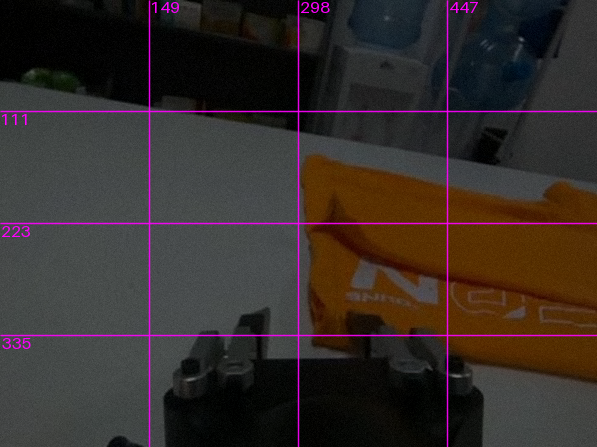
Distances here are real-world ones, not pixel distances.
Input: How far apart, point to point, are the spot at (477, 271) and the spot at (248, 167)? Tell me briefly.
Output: roughly 258 mm
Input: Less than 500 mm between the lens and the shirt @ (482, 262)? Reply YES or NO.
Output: YES
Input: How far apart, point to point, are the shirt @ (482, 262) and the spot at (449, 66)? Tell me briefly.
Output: 1356 mm
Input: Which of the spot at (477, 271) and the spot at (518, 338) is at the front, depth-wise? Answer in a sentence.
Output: The spot at (518, 338) is nearer the lens.
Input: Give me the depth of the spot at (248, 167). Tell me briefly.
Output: Looks like 449 mm.
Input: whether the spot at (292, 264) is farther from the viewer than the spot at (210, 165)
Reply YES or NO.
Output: NO
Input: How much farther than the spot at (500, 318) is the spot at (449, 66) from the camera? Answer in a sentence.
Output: The spot at (449, 66) is farther by 1210 mm.
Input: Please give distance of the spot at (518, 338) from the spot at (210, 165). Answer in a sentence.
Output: I'd say 324 mm.
